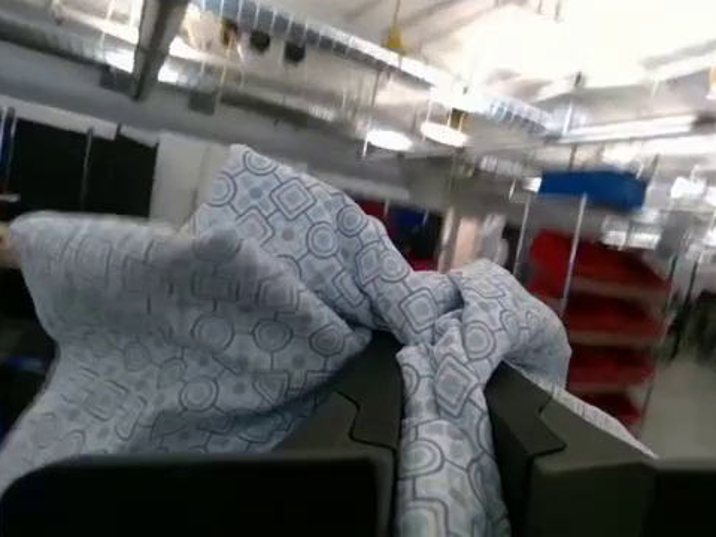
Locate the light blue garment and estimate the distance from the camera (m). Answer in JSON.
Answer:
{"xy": [446, 372], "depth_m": 0.082}

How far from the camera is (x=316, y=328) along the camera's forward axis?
0.105 metres

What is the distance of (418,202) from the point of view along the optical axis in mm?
5143

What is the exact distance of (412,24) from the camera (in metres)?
3.648

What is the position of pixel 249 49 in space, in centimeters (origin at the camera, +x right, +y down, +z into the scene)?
(-93.0, -188.7, 420.9)

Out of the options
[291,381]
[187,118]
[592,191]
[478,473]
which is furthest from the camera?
[187,118]

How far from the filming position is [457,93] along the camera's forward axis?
13.821 ft

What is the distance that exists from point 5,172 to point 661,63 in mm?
4862

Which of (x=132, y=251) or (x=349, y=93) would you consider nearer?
(x=132, y=251)

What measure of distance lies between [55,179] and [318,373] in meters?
4.411

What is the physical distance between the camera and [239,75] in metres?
4.565

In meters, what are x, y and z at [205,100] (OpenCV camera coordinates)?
(-1.406, -1.547, 4.515)

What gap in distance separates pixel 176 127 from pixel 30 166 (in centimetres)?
121.2

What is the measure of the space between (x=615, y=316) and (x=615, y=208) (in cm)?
71.3

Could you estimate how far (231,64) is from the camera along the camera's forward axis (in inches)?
172.35

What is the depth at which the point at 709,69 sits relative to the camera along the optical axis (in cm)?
327.3

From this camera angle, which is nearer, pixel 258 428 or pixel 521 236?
pixel 258 428

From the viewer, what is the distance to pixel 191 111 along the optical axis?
14.717 ft
